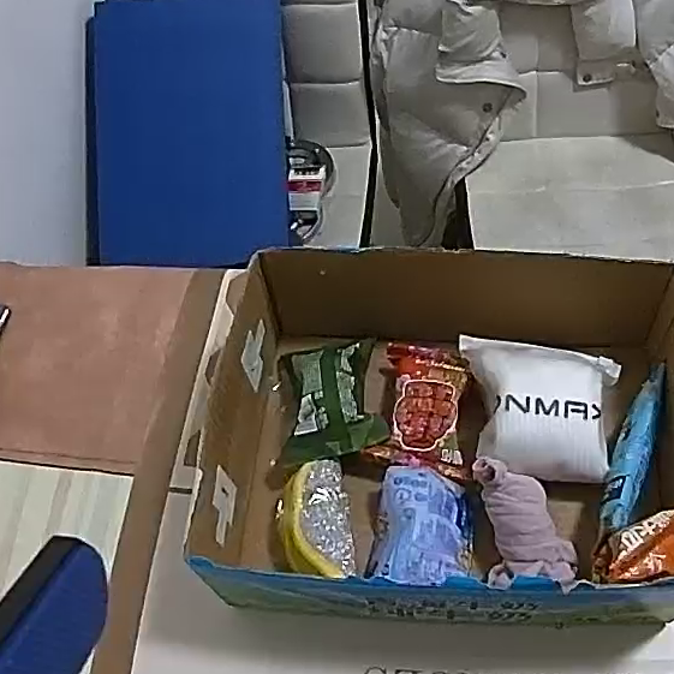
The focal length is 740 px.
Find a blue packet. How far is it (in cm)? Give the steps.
Pixel: (424, 526)
Edges: (381, 522), (470, 533)
Size in the image = sqrt((470 - 381)^2 + (533 - 522)^2) = 90 px
True size ≈ 6.5 cm
Distance = focal length * true size / size in the image = 740 * 6.5 / 90 = 53.4 cm
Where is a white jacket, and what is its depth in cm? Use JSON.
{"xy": [606, 11], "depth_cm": 104.6}
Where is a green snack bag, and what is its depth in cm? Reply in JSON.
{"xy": [330, 398], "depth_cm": 53.8}
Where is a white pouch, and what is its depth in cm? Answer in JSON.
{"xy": [547, 424], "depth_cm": 52.0}
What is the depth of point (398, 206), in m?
1.330
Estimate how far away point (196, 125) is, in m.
1.036
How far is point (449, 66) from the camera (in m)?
1.075
